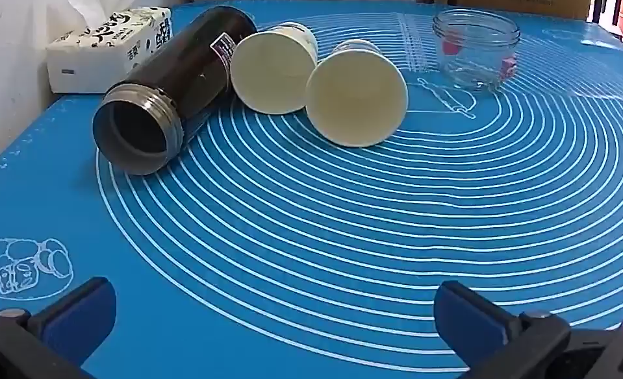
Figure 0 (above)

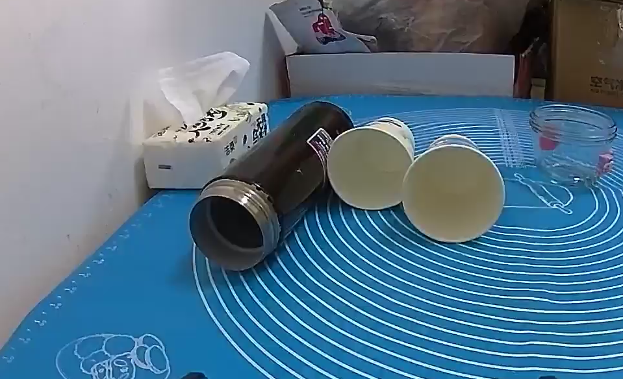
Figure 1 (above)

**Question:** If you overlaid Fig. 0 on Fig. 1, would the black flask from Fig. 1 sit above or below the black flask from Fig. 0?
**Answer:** Below.

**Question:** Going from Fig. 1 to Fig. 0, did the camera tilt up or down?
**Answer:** Down.

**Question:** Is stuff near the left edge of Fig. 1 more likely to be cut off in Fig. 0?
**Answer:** Yes.

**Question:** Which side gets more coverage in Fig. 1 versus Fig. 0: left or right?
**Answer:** Left.

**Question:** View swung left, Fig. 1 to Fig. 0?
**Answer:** No.

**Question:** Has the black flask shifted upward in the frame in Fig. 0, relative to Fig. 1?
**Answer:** Yes.

